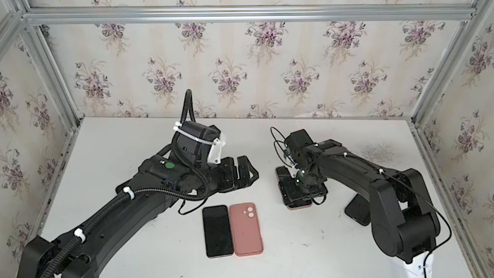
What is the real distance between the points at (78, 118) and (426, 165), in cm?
115.5
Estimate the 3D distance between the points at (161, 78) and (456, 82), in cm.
91.9
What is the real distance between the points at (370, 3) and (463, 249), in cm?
71.0
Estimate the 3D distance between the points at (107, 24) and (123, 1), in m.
0.087
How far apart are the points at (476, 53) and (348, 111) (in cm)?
40.4
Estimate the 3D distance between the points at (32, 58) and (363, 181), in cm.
94.9
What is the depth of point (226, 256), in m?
0.923
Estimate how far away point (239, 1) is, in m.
1.013
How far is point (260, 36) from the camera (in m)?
1.093
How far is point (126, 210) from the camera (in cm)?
51.6
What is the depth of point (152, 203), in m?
0.552
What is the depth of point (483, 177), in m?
0.998
